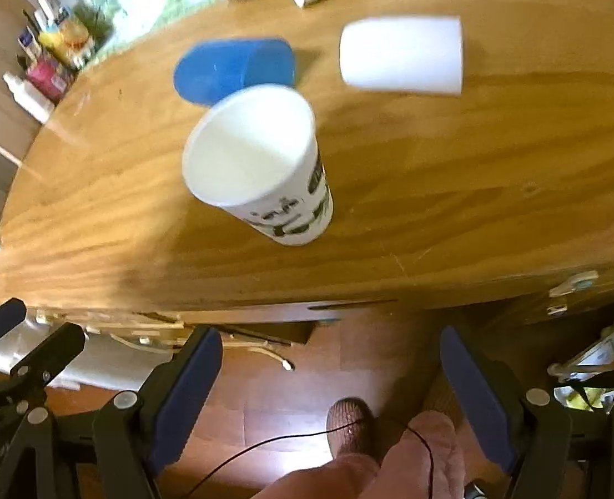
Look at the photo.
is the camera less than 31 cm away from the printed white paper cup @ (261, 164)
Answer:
Yes.
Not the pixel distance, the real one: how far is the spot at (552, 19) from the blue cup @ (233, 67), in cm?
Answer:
It comes to 32.8 cm.
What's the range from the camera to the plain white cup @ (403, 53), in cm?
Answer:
Its depth is about 20.0 cm.
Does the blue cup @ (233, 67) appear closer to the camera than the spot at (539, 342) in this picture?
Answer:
Yes.
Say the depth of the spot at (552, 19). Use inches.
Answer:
Somewhere near 9.0 in.
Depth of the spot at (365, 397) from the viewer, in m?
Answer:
Approximately 0.853 m.
